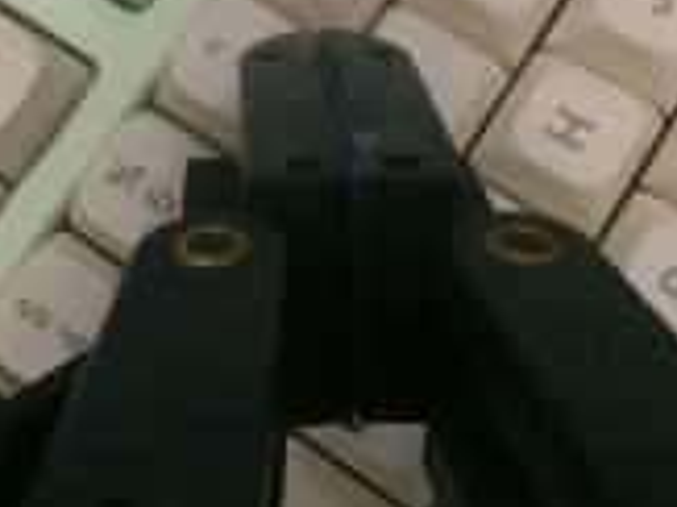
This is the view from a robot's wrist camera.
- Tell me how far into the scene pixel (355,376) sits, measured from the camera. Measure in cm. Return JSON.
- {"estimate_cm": 9}
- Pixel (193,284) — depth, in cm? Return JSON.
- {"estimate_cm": 7}
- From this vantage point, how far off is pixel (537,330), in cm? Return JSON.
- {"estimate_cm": 7}
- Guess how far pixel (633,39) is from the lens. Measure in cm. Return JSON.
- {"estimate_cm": 11}
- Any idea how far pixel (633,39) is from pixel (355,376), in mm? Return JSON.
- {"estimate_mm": 53}
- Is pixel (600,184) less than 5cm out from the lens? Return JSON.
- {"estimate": false}
